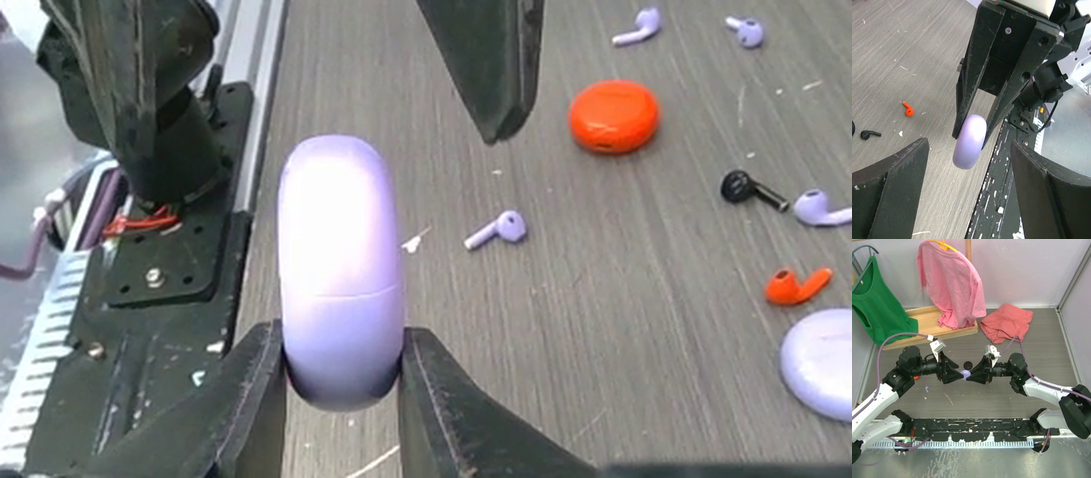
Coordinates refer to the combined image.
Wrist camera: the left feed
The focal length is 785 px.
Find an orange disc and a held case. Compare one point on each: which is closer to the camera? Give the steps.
Orange disc: at (614, 120), depth ≈ 43.4 cm
Held case: at (339, 270), depth ≈ 12.0 cm
Comparison: 12.0 < 43.4
Answer: held case
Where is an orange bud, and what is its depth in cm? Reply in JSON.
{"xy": [797, 285], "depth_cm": 34.9}
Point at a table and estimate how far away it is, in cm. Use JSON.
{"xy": [623, 419], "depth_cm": 33.8}
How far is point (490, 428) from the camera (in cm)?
9.3
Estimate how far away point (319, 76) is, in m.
0.571
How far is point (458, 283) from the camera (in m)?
0.410
